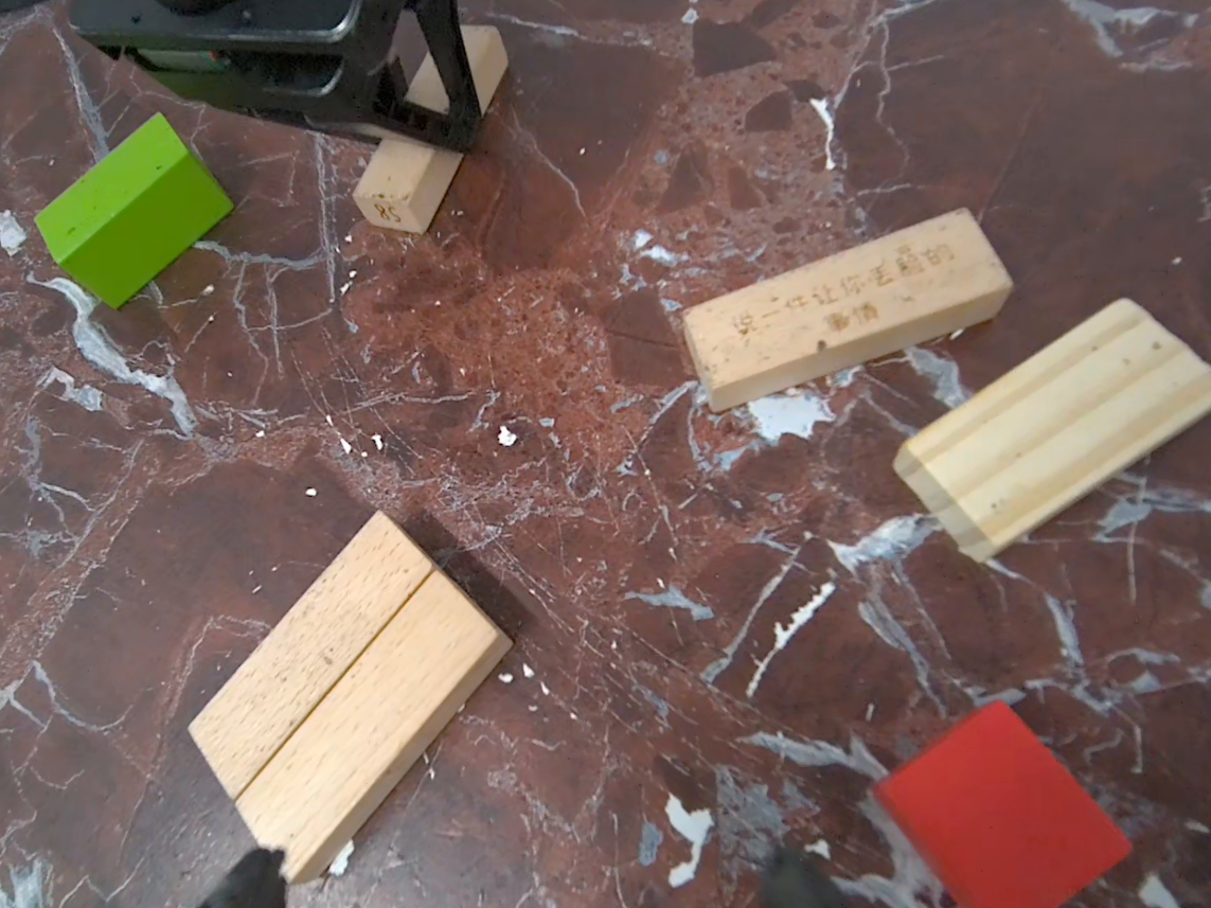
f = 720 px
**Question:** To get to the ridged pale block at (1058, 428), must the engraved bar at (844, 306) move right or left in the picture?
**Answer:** right

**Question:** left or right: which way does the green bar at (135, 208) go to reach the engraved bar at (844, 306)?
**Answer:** right

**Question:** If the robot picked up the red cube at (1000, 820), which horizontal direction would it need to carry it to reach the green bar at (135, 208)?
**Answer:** left

